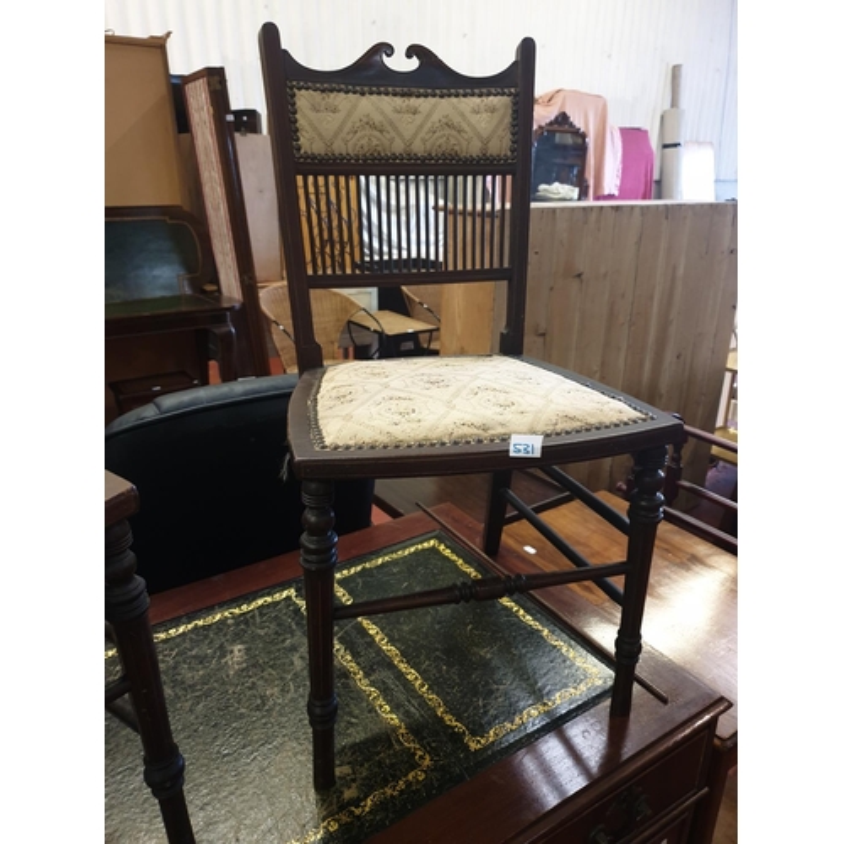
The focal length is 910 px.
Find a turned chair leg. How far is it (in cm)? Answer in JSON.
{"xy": [321, 623], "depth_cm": 98.6}
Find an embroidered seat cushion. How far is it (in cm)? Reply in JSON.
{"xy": [454, 402], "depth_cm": 102.5}
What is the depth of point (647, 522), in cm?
104.4
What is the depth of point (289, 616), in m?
1.286
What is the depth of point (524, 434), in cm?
97.1
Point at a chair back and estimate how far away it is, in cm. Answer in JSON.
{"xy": [399, 176], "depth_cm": 119.8}
